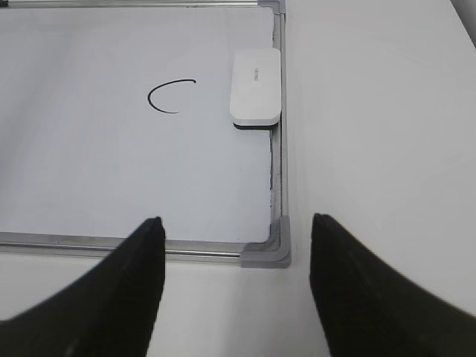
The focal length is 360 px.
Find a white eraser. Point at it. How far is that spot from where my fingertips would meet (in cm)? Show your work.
Where the fingertips would meet: at (236, 241), depth ≈ 12.1 cm
White eraser: at (255, 98), depth ≈ 43.7 cm
Ahead = object depth - fingertip depth = 43.7 - 12.1 = 31.6 cm
Right of the fingertips ≈ 2.0 cm
Down from the fingertips ≈ -10.5 cm
Distance = √(ahead² + right² + down²) = √(31.6² + 2.0² + (-10.5)²) = 33.4 cm
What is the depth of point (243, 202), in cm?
37.5
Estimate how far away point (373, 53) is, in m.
0.526
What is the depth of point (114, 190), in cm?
39.3
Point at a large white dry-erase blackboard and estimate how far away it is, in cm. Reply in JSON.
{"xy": [94, 161], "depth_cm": 41.8}
